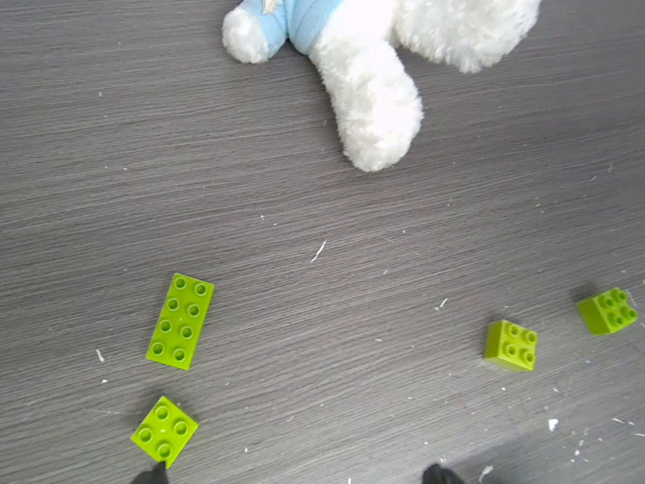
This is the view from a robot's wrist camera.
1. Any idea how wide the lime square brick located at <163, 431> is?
Around 3.2 cm.
